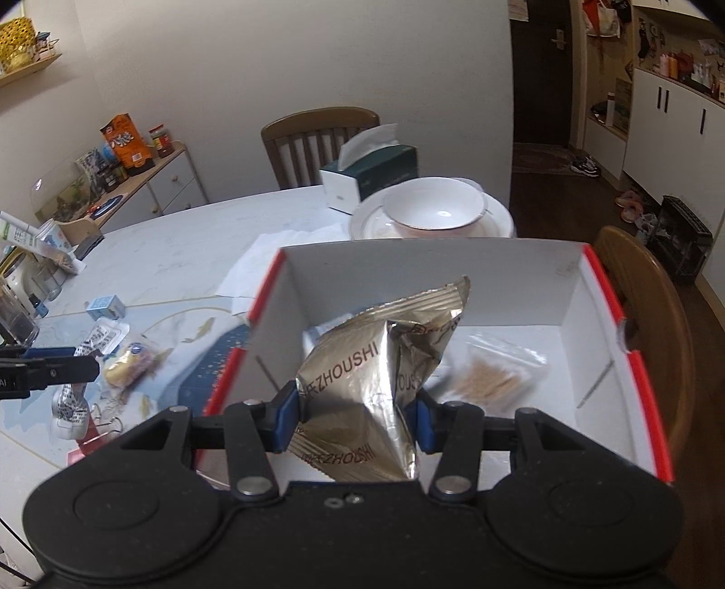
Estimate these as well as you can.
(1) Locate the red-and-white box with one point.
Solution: (603, 290)
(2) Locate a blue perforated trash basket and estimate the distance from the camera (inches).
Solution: This photo doesn't show any blue perforated trash basket.
